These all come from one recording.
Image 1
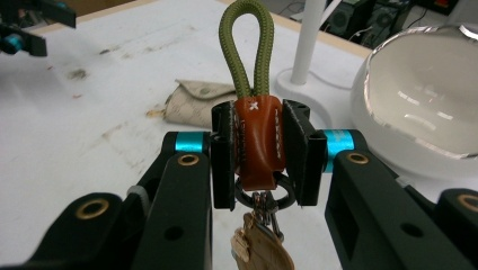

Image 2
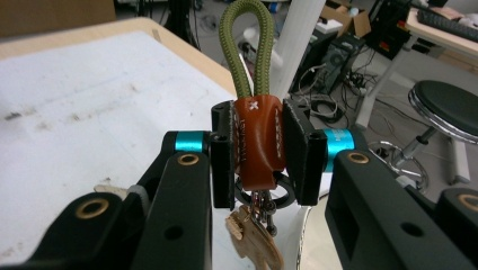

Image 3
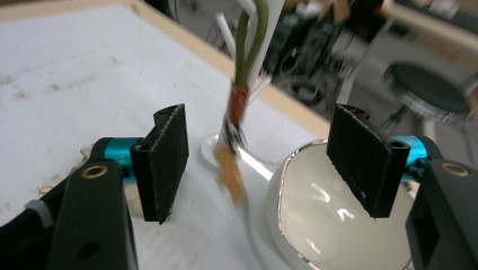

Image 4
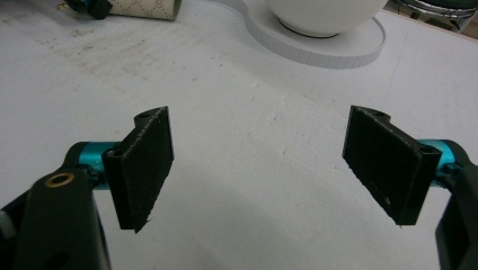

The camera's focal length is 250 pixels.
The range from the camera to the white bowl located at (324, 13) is 22 centimeters.
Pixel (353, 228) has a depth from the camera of 14 centimeters.
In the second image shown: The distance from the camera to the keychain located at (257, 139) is 11 centimeters.
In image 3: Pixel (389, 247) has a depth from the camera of 22 centimeters.
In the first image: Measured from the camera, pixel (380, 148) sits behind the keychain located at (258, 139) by 10 centimeters.
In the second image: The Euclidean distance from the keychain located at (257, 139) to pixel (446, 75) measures 197 centimeters.
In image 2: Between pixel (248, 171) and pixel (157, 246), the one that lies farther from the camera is pixel (248, 171).
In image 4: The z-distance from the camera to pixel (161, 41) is 25 centimeters.
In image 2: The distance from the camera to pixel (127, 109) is 37 centimeters.
